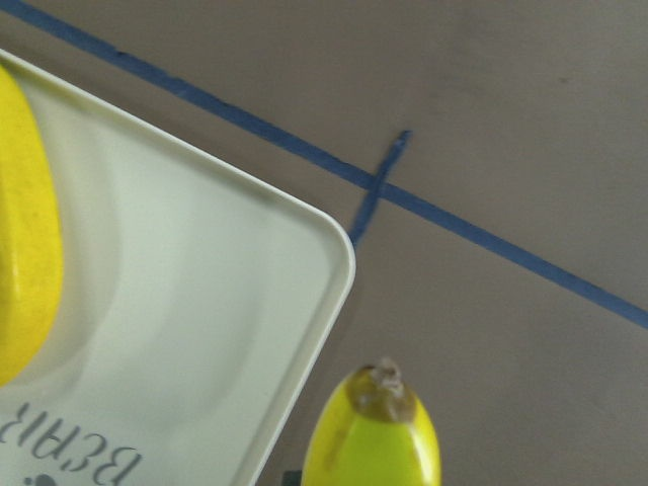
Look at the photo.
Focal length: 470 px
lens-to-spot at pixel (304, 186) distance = 28.2 centimetres
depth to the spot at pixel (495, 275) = 29.6 centimetres
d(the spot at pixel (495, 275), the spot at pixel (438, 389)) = 8.0 centimetres
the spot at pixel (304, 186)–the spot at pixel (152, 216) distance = 9.1 centimetres
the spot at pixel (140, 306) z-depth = 27.9 centimetres
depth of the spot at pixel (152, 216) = 27.6 centimetres
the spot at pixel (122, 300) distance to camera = 27.8 centimetres
